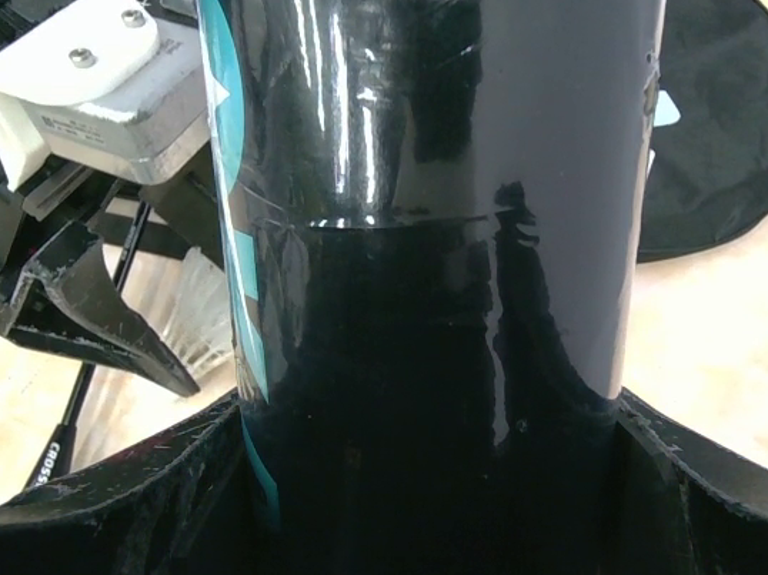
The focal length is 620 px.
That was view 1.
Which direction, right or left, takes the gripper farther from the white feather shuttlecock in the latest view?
Right

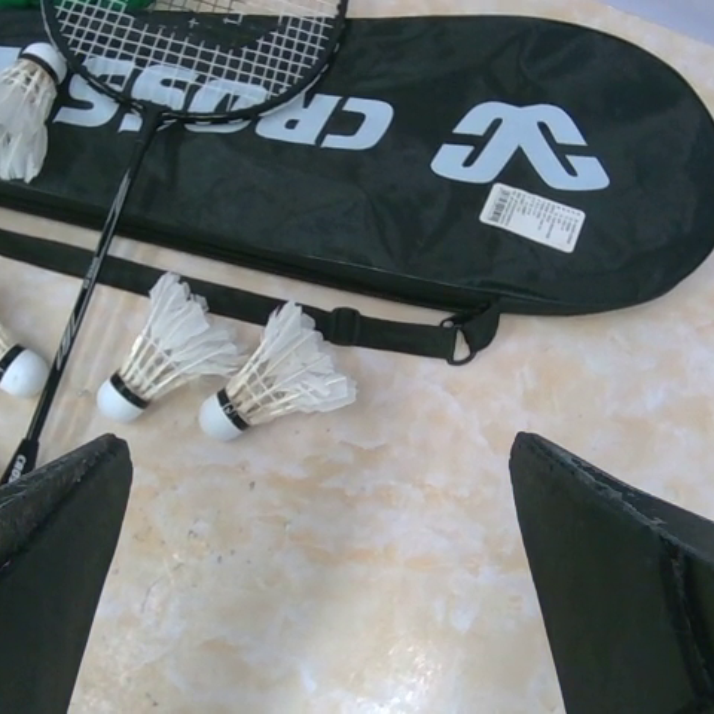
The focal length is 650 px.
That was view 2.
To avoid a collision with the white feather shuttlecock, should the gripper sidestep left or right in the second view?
Right

